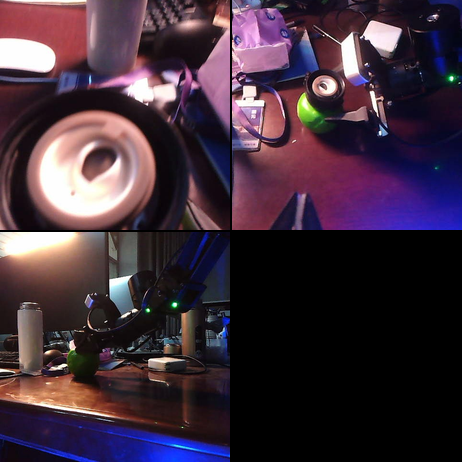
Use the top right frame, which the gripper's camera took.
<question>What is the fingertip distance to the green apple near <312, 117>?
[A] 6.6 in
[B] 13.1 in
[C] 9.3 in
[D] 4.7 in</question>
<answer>B</answer>
